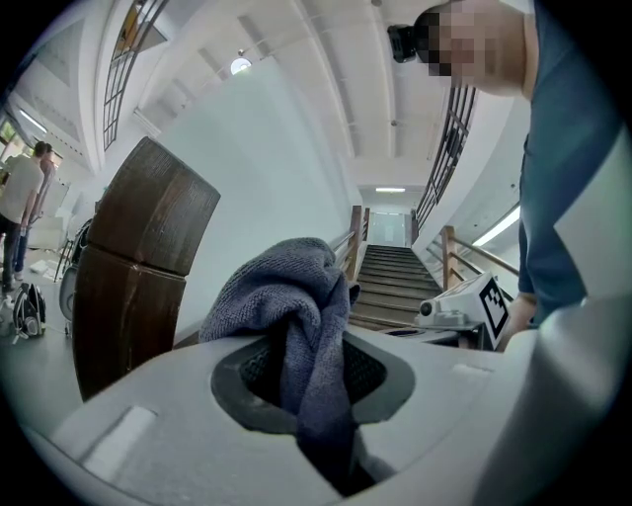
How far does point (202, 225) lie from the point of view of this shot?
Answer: 0.207 meters.
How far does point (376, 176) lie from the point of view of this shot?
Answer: 4.716 meters.
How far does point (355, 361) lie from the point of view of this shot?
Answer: 0.071 meters.
